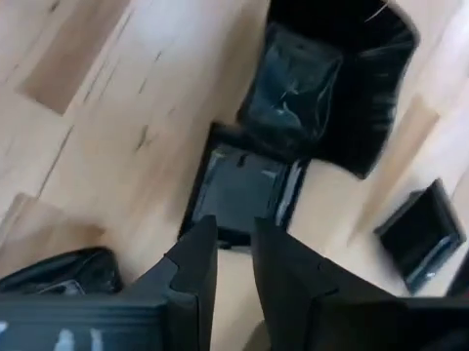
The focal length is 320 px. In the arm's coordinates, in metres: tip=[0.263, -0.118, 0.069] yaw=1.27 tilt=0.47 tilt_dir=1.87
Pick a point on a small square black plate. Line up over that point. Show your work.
Small square black plate: pixel (248, 179)
Spot straight below the gripper: (182, 203)
Offset right in the image ≈ 0.036 m
Offset up in the image ≈ 0.012 m
Image right, in the arm's axes = (cos(yaw), sin(yaw)) = (cos(1.27), sin(1.27)) = (0.296, 0.955)
Image up, in the arm's axes = (-sin(yaw), cos(yaw)) = (-0.955, 0.296)
Move = offset right × image right + offset up × image up = 0.036 × (0.296, 0.955) + 0.012 × (-0.955, 0.296) = (-0.001, 0.038) m
Goal = tip + move = (0.263, -0.118) + (-0.001, 0.038) = (0.262, -0.080) m
Length of the move = √((-0.001)² + 0.038²) = 0.038 m
Lined up to begin with (within 0.02 m)? 0.038 ≥ 0.02, so no
